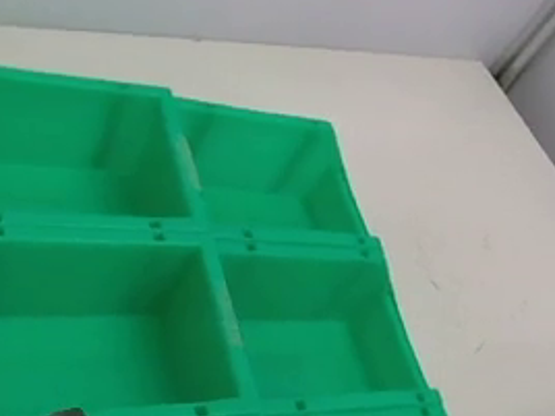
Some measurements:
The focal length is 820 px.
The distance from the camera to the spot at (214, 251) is 49.3cm.
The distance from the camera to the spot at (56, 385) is 47.7cm.
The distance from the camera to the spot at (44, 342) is 49.3cm.
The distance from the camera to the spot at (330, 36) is 84.5cm.
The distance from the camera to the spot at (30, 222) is 45.4cm.
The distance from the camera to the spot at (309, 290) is 57.2cm.
